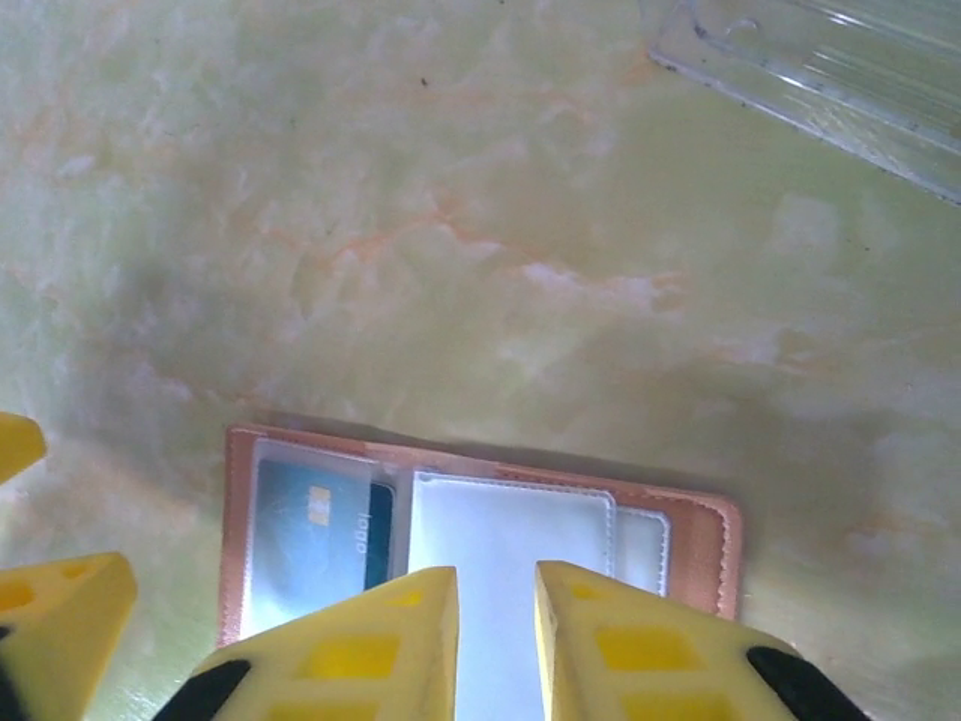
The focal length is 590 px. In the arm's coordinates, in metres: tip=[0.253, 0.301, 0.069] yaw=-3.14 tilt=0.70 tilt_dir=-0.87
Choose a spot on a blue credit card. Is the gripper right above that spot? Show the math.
Blue credit card: pixel (322, 521)
Going straight down, the gripper lands at: (602, 527)
Error right in the picture ≈ -0.090 m
Error up in the picture ≈ -0.005 m
Picture right, in the arm's axes = (cos(yaw), sin(yaw)) = (cos(-3.14), sin(-3.14)) = (-1.000, -0.002)
Picture up, in the arm's axes = (-sin(yaw), cos(yaw)) = (0.002, -1.000)
Move = error right * picture right + error up * picture up = -0.090 * (-1.000, -0.002) + (-0.005) * (0.002, -1.000) = (0.090, 0.005) m
Goal = tip + move = (0.253, 0.301) + (0.090, 0.005) = (0.343, 0.306) m
Length of the move = sqrt(0.090^2 + 0.005^2) = 0.090 m
Lined up (within 0.02 m)? 0.090 >= 0.02, so no
